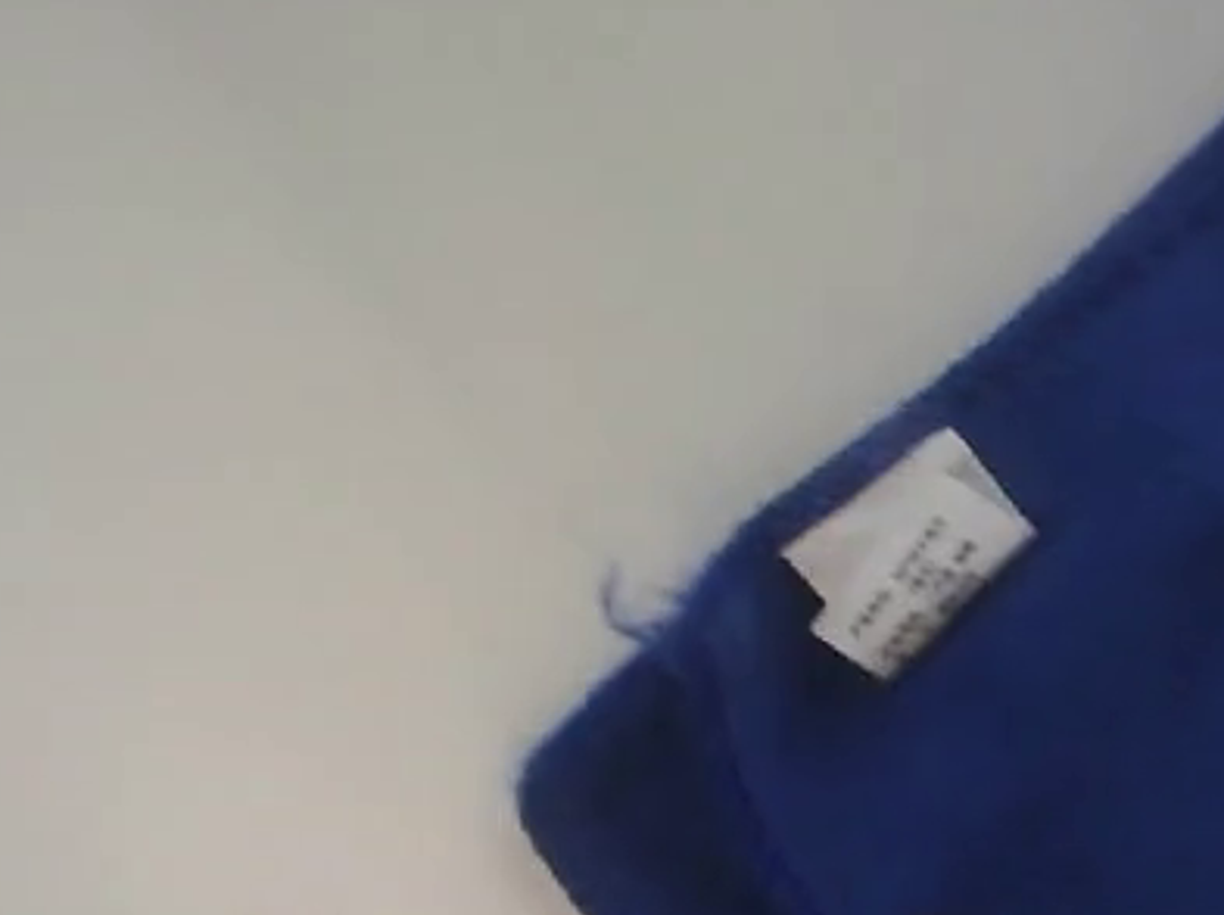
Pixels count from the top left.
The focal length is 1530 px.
(1) Please tell me how long the small white tag is. Give it in mm. Leave out the unit.
Solution: 30
(2) Planning a pinch grasp on the small white tag: how wide is it (mm)? Leave out the unit.
Solution: 20
